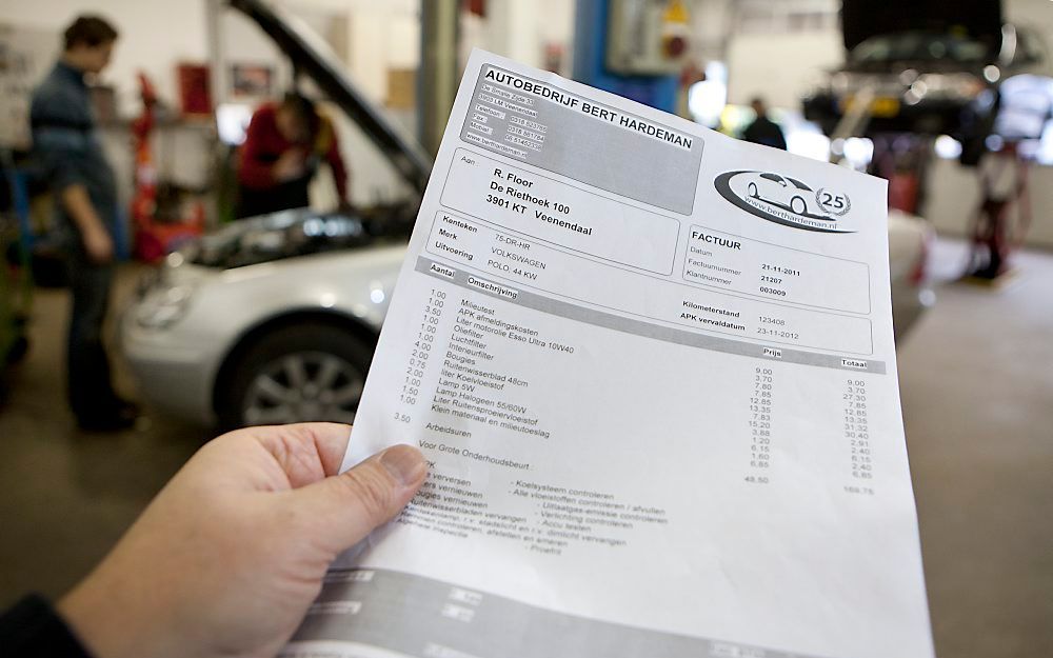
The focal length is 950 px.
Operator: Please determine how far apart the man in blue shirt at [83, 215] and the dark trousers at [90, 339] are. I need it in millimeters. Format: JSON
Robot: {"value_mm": 637}
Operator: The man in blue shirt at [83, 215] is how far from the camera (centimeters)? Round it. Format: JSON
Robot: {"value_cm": 419}
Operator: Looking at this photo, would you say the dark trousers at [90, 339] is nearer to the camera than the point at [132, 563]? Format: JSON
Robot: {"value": false}
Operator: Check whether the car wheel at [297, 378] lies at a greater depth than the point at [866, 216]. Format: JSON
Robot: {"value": true}
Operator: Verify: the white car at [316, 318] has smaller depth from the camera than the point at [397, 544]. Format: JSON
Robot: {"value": false}
